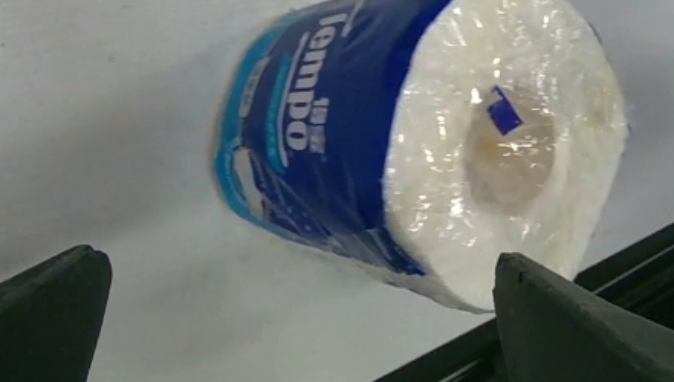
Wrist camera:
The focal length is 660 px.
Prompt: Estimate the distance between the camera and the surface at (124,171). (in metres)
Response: roughly 0.247 m

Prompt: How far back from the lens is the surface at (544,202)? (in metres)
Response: roughly 0.212 m

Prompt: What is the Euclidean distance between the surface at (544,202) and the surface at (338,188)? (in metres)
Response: roughly 0.068 m

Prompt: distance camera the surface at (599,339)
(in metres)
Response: roughly 0.095 m

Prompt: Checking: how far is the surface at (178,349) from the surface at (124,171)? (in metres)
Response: roughly 0.075 m

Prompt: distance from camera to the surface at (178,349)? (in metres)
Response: roughly 0.266 m

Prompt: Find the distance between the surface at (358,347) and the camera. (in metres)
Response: roughly 0.320 m

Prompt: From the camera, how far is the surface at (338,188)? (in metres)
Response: roughly 0.192 m

